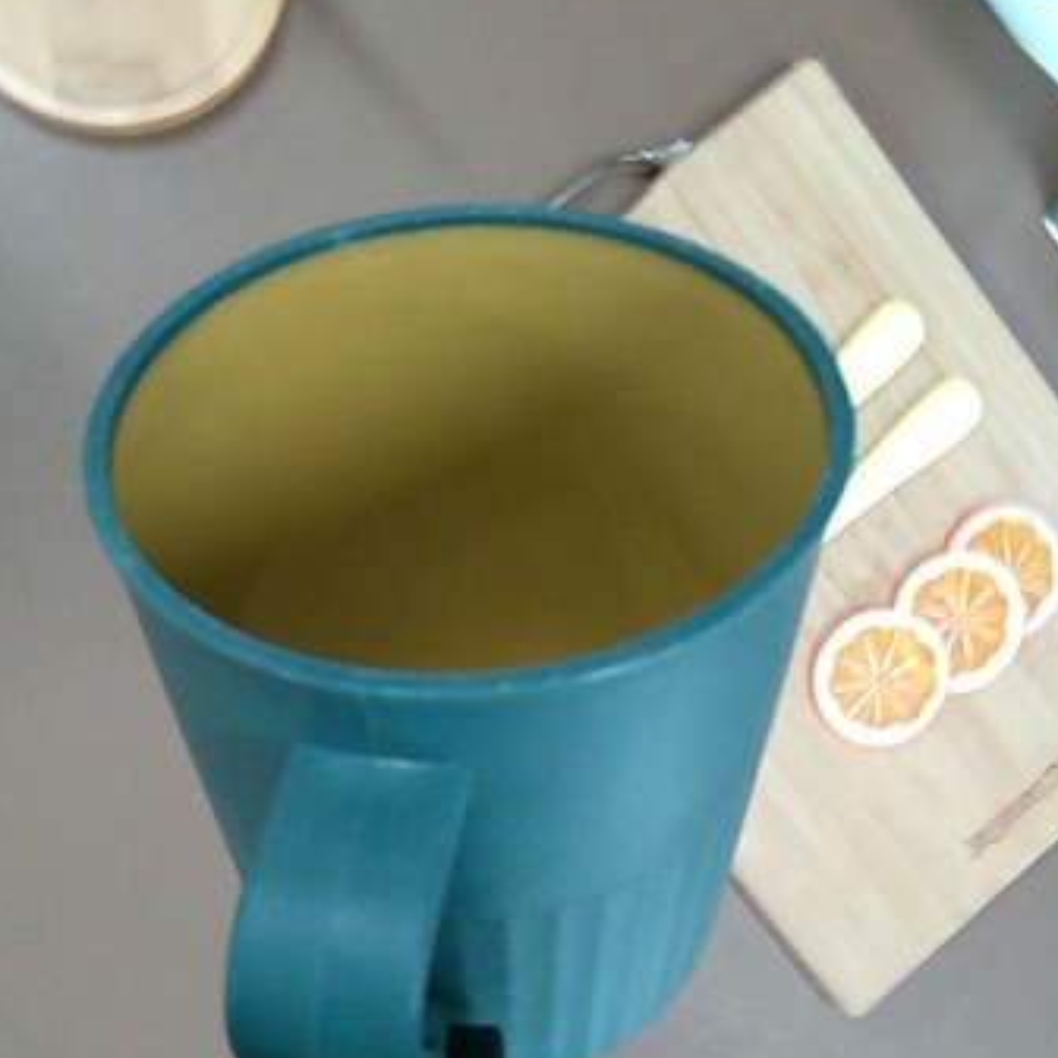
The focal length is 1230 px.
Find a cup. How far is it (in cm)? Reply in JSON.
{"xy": [464, 492], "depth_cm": 19.6}
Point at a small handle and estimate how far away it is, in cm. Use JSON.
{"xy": [354, 858], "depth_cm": 12.0}
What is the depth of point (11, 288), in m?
0.474
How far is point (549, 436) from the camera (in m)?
0.188
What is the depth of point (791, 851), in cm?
51.1
